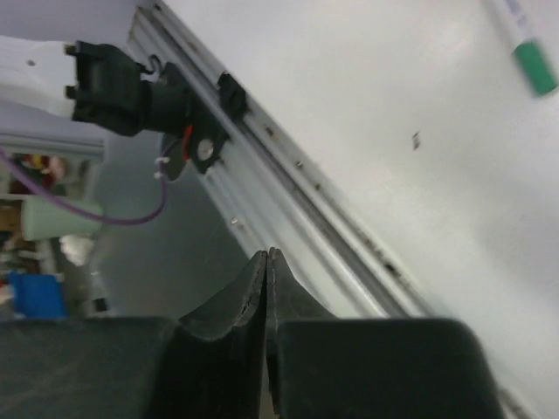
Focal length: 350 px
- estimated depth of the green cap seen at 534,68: 0.188 metres
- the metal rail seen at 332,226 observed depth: 0.308 metres
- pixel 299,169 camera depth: 0.333 metres
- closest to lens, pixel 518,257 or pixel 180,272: pixel 518,257
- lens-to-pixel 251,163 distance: 0.384 metres
